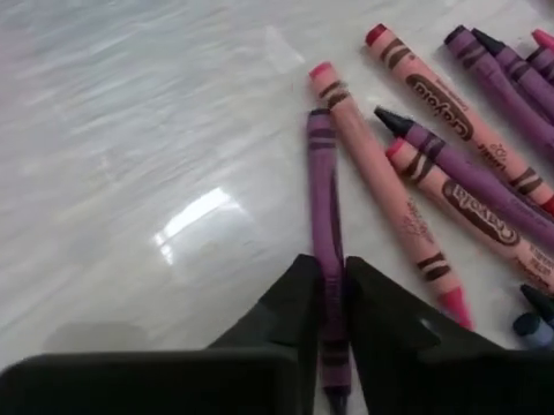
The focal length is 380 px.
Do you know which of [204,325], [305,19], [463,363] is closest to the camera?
[463,363]

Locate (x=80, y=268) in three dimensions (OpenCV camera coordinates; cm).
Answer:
(-4.9, 1.5, 9.5)

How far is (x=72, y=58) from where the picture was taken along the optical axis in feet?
0.35

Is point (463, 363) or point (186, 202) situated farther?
point (186, 202)

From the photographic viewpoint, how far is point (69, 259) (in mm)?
95

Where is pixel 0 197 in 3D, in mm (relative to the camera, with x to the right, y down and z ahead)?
(-68, -2, 95)

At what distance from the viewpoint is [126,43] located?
0.11 m

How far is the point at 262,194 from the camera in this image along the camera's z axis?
107 mm

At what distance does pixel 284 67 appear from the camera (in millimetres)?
116

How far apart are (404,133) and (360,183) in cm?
2.1

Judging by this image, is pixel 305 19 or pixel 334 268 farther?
pixel 305 19

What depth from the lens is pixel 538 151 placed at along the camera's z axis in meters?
0.12

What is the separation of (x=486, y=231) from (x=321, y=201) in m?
0.05

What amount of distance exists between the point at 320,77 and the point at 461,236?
0.210ft

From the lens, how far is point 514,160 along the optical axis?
11.3cm

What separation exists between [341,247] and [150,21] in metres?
0.09

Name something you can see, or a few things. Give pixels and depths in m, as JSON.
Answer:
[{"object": "purple crayon", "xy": [326, 197], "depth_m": 0.102}]

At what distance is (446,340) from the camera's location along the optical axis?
59mm
